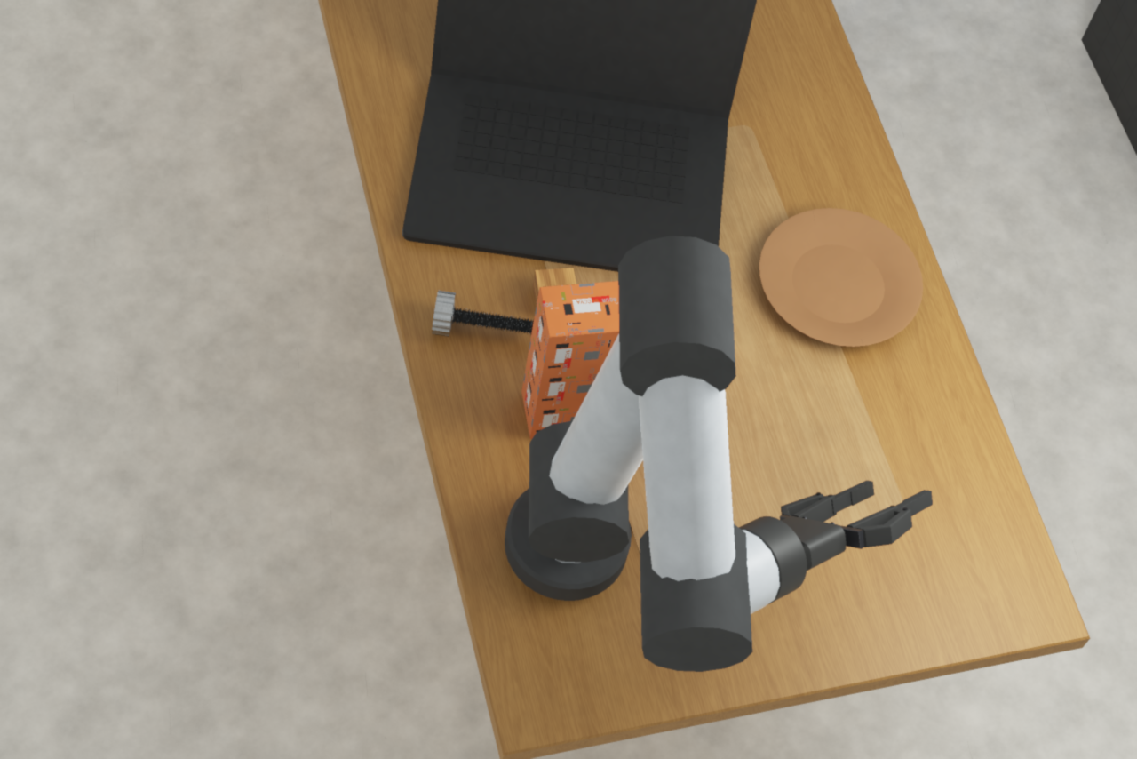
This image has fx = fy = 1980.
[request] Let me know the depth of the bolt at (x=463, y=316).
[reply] Its depth is about 7.0 feet.
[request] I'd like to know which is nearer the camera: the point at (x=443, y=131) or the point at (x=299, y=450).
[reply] It looks like the point at (x=443, y=131) is nearer.
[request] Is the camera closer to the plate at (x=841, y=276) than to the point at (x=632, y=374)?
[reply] no
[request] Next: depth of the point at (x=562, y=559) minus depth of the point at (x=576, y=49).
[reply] That's about -1.1 feet.
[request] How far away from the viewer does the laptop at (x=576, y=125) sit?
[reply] 7.5 feet or so.
